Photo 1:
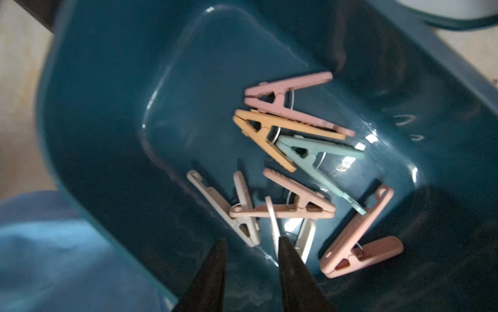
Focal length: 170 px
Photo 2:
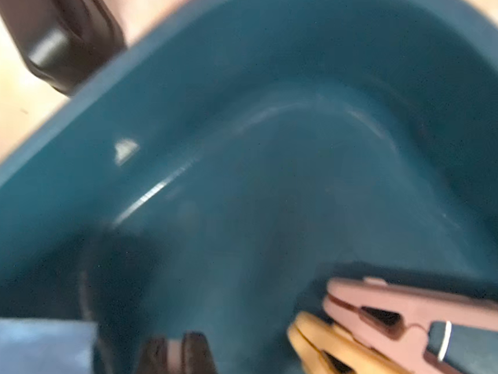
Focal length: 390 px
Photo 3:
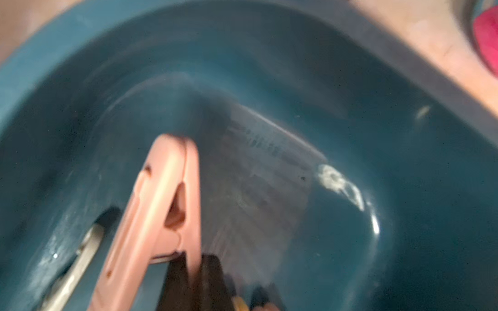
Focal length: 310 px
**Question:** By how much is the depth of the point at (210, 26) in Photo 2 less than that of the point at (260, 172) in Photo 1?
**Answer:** 4.4 cm

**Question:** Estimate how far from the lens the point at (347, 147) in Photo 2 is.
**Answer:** 14.9 cm

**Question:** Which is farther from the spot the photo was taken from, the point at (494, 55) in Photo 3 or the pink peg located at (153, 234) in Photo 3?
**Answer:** the point at (494, 55) in Photo 3

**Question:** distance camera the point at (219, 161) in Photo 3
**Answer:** 12.2 cm

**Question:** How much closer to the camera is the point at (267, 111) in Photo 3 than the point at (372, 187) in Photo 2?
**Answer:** 2.6 cm

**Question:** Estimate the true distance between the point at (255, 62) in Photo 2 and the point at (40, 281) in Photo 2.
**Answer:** 10.8 cm

